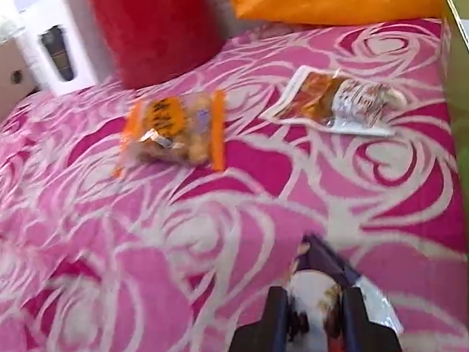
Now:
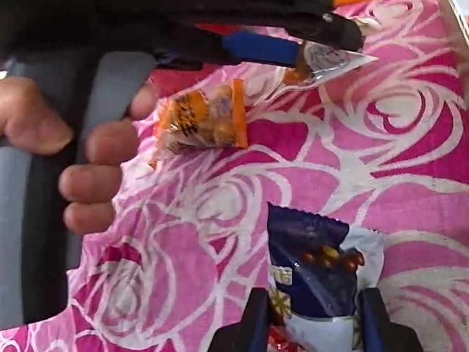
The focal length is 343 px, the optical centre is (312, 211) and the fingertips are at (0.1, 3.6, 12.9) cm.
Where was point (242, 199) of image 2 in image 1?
[219, 233]
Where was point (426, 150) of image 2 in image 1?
[416, 210]
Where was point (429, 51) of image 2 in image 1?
[423, 99]
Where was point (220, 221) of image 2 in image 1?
[194, 253]
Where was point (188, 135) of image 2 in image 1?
[161, 148]
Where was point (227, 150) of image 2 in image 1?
[200, 170]
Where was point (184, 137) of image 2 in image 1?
[157, 149]
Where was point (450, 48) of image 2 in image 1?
[446, 100]
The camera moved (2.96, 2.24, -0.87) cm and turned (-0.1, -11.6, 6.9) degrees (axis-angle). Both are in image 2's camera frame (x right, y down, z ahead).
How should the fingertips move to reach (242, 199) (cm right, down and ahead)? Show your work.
Match in image 1: (219, 233)
Lens distortion: small
Without the rotation = (219, 233) rotated by (0.1, 11.6, -6.9) degrees = (294, 238)
Shift in x = 294 - 242 = 52 px
Pixels from centre = 294 - 312 = -18 px
Depth = (focal length * move right - pixels from centre * move ahead) / shift = (343 * 2.96 - (-18) * (-0.87)) / 52 = (1015.28 - 15.66) / 52 = 999.62 / 52 = 19.2 cm
Right of the camera = (x - centre x) * depth / focal length = (242 - 312) * 19.2 / 343 = -3.9 cm
Down from the camera = (y - centre y) * depth / focal length = (199 - 211) * 19.2 / 343 = -0.7 cm
From the fingertips = (right, down, depth) - fingertips = (-3.9, -0.7, 19.2) - (0.1, 3.6, 12.9) = (-4.0, -4.3, 6.3) cm
Would closing now pinch that exact spot? no
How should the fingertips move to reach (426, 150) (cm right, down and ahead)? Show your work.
Match in image 1: (416, 210)
Lens distortion: small
Without the rotation = (416, 210) rotated by (0.1, 11.6, -6.9) degrees = (497, 191)
Shift in x = 497 - 426 = 71 px
Pixels from centre = 497 - 312 = 185 px
Depth = (focal length * move right - pixels from centre * move ahead) / shift = (343 * 2.96 - 185 * (-0.87)) / 71 = (1015.28 - (-160.95)) / 71 = 1176.23 / 71 = 16.6 cm
Right of the camera ≈ 5.8 cm
Down from the camera ≈ -3.1 cm
From the fingertips = (right, down, depth) - fingertips = (5.8, -3.1, 16.6) - (0.1, 3.6, 12.9) = (5.7, -6.7, 3.7) cm
Would closing now pinch that exact spot? no
